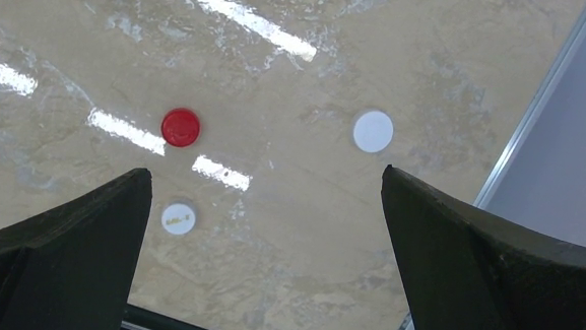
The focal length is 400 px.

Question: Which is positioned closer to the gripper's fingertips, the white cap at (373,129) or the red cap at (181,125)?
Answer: the red cap

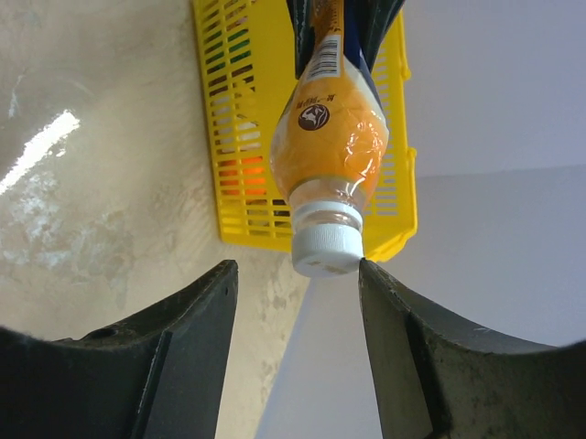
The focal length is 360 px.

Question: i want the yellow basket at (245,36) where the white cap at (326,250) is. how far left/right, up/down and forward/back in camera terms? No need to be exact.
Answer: 3 in right / 10 in down / 13 in back

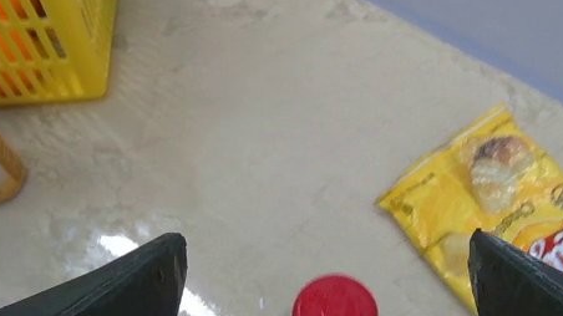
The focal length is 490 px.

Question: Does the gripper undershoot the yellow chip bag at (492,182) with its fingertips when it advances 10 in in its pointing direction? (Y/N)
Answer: N

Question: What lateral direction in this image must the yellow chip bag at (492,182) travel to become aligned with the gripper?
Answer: left

